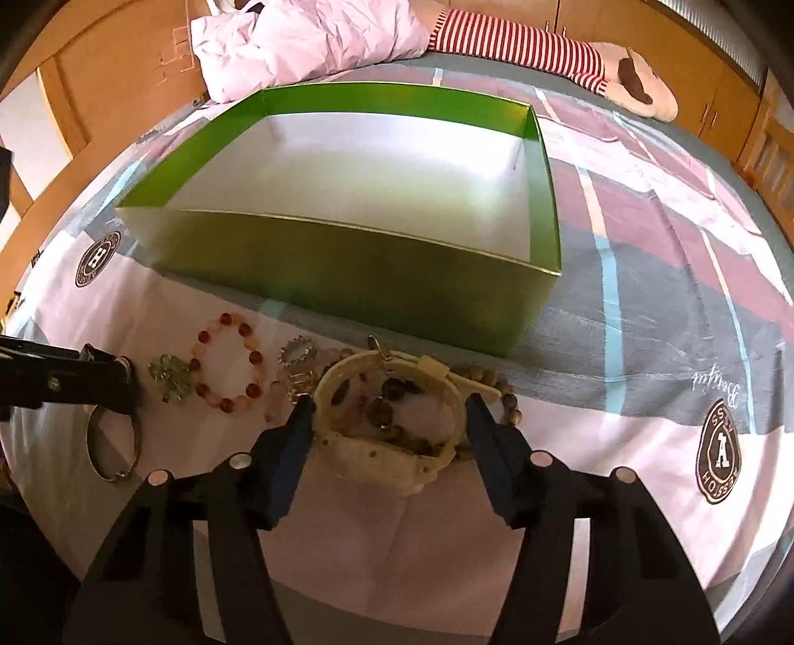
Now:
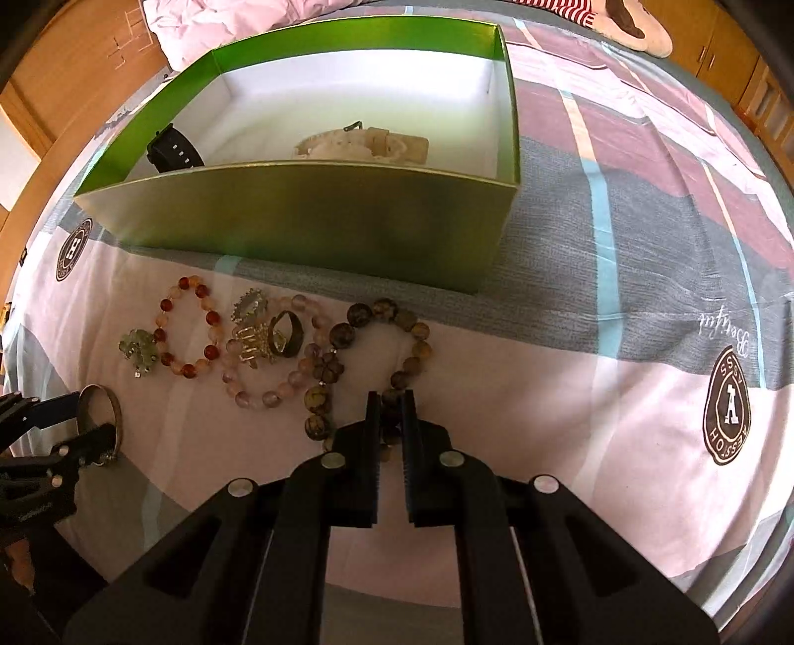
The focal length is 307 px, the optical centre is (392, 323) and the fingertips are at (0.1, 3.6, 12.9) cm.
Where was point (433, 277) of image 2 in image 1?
[466, 341]
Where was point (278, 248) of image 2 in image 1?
[321, 300]
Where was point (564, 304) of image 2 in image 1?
[577, 368]
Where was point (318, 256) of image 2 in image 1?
[359, 312]
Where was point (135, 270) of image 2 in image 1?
[169, 295]
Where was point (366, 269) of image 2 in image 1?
[404, 328]
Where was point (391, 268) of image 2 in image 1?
[427, 330]
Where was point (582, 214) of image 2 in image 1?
[594, 288]
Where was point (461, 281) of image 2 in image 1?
[492, 347]
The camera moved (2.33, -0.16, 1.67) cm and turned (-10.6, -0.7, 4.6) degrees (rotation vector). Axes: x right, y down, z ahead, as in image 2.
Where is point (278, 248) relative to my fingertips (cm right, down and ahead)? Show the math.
Same point in image 1: (321, 300)
Lens distortion: too large to triangulate
Depth: about 14.2 cm
Right of the camera: about -5.7 cm
Down from the camera: about -3.7 cm
Offset = (right, down, depth) - fingertips = (-5.7, -3.7, 14.2) - (0.1, 3.6, 12.9) = (-5.8, -7.3, 1.3) cm
Between the fingers? no
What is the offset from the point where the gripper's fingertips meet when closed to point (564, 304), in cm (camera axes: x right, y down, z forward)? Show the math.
Same point in image 1: (577, 368)
Lens distortion: too large to triangulate
Depth: about 13.8 cm
Right of the camera: about 8.8 cm
Down from the camera: about -0.9 cm
Offset = (right, down, depth) - fingertips = (8.8, -0.9, 13.8) - (0.1, 3.6, 12.9) = (8.7, -4.5, 0.9) cm
Between the fingers? no
